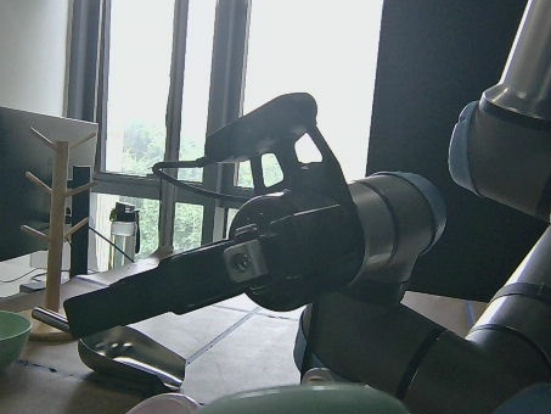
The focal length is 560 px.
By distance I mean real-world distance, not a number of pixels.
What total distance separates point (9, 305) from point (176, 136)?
0.710 meters

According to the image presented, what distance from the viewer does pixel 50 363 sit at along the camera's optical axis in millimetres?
735

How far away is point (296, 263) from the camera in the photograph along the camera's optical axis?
13.31 inches

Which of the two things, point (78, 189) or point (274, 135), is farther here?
point (78, 189)

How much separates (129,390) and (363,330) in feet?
1.216

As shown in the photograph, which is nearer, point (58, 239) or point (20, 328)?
point (20, 328)

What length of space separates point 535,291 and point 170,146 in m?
1.204

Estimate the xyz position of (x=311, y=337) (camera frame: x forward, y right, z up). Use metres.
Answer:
(0.456, 0.029, -0.105)

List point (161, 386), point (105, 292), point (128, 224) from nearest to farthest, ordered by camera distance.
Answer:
point (105, 292)
point (161, 386)
point (128, 224)

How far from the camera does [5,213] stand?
1.151m

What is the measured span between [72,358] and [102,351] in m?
0.061

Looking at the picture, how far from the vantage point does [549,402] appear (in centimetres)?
38.5

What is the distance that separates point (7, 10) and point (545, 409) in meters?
2.971

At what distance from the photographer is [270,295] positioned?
34.8 centimetres

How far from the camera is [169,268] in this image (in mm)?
325

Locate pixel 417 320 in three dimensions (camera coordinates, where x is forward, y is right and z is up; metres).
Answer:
(0.434, 0.109, -0.087)

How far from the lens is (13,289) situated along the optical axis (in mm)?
1402

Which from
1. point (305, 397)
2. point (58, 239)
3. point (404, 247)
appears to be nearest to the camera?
point (305, 397)

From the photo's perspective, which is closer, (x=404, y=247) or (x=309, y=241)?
(x=309, y=241)

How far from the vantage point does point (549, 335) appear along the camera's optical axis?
43.8 centimetres

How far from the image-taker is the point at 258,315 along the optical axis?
104.4 cm

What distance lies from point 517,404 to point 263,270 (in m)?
0.204

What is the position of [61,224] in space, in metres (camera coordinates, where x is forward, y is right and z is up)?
(0.862, -0.330, -0.027)
